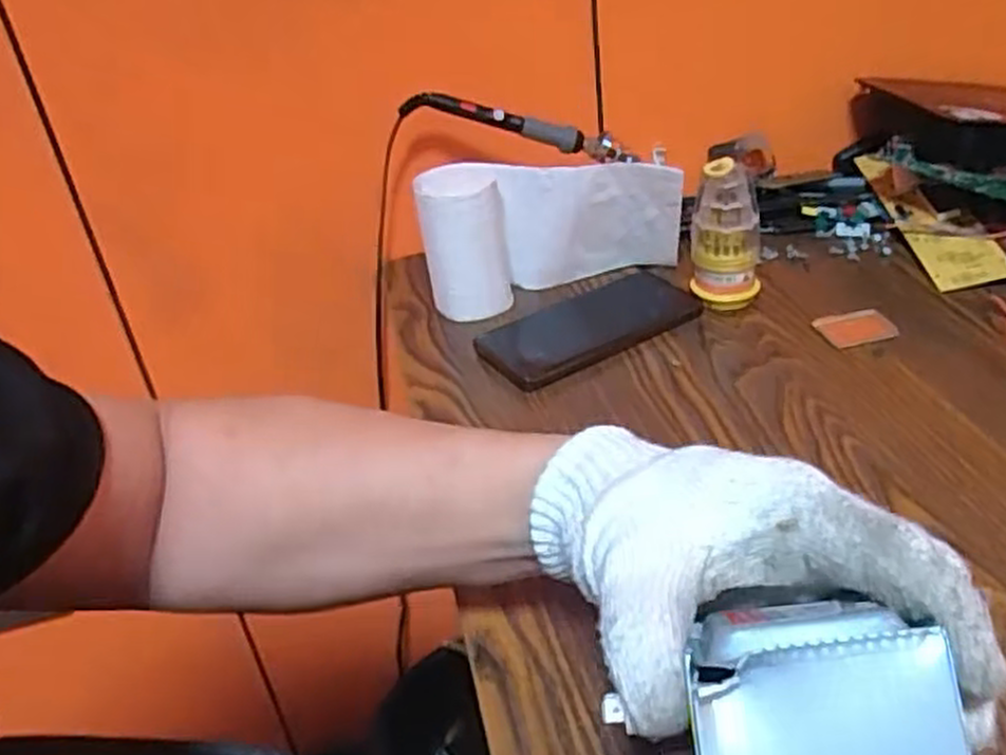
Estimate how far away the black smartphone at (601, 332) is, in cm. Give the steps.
Edges: (493, 368), (681, 289)
Real size parallel to the image plane ≈ 15.5 cm
Size in the image = √((681 − 493)² + (368 − 289)²) = 204 px
Focal length ≈ 840 px
Distance from the camera = focal length × real size ÷ size in the image = 840 × 15.5 ÷ 204 = 63.8 cm
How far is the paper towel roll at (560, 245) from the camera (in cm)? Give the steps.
Edges: (423, 248), (682, 201)
Real size parallel to the image plane ≈ 21.3 cm
Size in the image = √((682 − 423)² + (248 − 201)²) = 263 px
Distance from the camera = focal length × real size ÷ size in the image = 840 × 21.3 ÷ 263 = 68.0 cm
